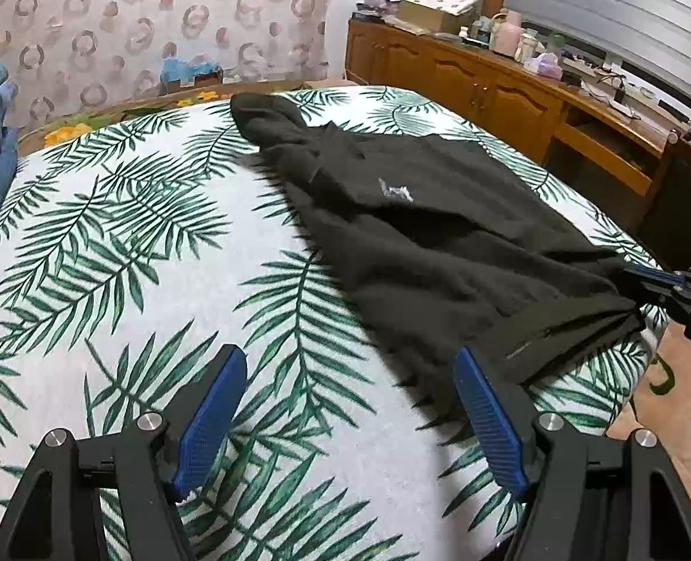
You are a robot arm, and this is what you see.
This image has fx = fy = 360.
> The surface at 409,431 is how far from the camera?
13.6 cm
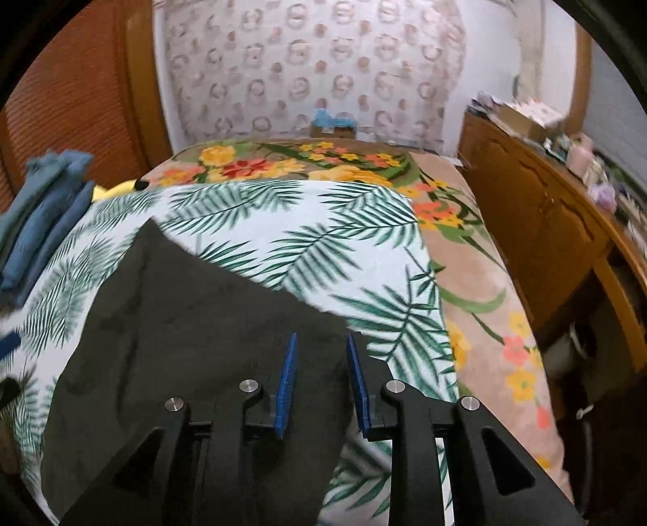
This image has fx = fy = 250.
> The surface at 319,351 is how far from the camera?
15.0 cm
